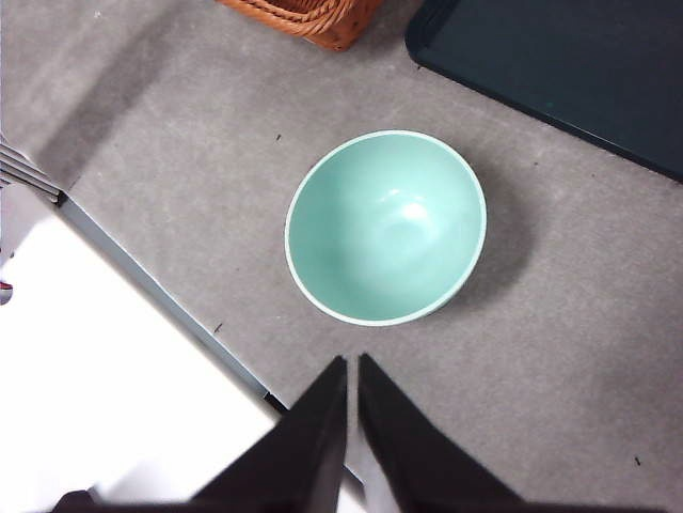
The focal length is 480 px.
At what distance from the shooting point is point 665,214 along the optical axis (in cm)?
28.1

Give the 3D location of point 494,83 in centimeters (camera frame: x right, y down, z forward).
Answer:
(10.0, -11.8, 33.4)

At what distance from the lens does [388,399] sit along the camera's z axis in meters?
0.096

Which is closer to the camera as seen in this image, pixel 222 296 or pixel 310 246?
pixel 310 246

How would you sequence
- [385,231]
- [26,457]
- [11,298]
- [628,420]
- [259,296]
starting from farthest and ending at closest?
[11,298], [26,457], [259,296], [385,231], [628,420]

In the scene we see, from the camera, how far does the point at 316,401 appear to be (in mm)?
96

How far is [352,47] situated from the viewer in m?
0.393

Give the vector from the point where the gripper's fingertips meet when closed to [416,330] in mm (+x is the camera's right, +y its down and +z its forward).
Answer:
(42, 19, 187)

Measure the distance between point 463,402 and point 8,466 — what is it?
0.365 m

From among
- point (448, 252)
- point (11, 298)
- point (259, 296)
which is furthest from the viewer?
point (11, 298)

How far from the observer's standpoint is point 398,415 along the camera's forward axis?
8.9cm

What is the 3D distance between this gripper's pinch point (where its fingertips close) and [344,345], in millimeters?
202

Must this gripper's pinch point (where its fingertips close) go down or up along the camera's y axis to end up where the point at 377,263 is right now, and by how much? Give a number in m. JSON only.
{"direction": "up", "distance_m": 0.024}

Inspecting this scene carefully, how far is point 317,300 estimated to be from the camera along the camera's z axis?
0.283 metres

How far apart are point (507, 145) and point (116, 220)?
32.8 centimetres

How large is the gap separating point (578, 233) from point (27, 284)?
0.455 meters

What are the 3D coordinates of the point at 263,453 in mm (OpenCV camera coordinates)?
(-14, 32, 78)

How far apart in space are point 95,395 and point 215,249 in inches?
5.73

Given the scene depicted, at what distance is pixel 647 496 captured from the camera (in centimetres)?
24.4

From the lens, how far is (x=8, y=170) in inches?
19.18

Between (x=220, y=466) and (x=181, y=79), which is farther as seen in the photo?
(x=181, y=79)

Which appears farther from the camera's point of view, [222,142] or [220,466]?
[222,142]

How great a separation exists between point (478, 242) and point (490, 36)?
6.93 inches

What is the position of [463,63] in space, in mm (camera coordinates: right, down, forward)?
(83, -140, 353)

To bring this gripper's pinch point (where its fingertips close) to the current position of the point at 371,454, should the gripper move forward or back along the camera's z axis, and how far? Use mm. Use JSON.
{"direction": "back", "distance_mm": 27}

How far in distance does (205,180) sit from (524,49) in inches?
10.42

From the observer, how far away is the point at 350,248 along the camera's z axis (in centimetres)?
33.1
